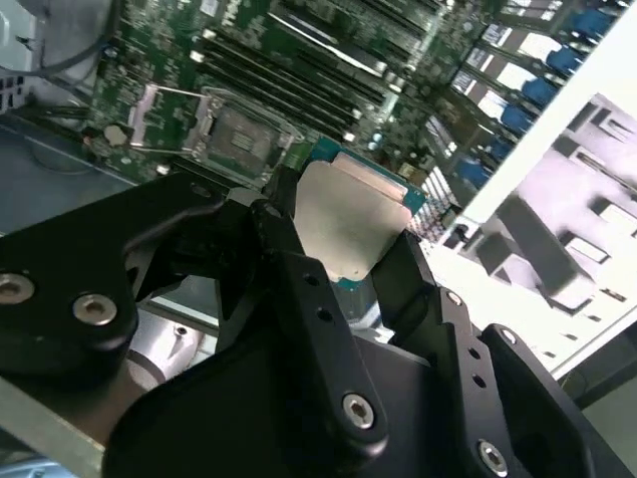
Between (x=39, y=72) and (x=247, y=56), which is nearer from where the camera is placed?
(x=39, y=72)

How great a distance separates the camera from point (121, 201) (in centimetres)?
8.6

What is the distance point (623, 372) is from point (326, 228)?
7.211 ft

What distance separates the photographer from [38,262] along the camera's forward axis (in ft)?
0.205

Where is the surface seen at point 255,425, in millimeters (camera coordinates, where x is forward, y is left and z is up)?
(62, 10, -29)

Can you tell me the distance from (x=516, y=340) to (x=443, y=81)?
29.8cm

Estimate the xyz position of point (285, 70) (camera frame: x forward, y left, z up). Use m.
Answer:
(0.350, 0.029, 0.149)

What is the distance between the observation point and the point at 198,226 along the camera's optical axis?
0.102 meters

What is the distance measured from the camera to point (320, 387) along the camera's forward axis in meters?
0.062

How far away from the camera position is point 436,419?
7.8cm

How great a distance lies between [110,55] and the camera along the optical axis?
0.348 meters

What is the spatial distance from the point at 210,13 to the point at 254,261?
0.309m

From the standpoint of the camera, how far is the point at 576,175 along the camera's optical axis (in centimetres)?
40.8

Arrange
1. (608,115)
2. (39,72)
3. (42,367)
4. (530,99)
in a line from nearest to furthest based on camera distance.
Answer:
1. (42,367)
2. (530,99)
3. (39,72)
4. (608,115)

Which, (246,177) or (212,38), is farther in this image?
(246,177)

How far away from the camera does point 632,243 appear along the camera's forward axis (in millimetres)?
449

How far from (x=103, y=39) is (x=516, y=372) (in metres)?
0.372

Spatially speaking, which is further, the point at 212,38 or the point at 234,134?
the point at 234,134

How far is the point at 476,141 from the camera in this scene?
26.9 cm

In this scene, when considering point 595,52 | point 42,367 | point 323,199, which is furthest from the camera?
point 595,52

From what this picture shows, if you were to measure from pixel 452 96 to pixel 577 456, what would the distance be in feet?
0.993

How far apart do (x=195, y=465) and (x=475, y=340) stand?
2.87 inches

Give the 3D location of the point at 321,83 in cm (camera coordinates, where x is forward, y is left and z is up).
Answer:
(35.5, -0.3, 13.9)
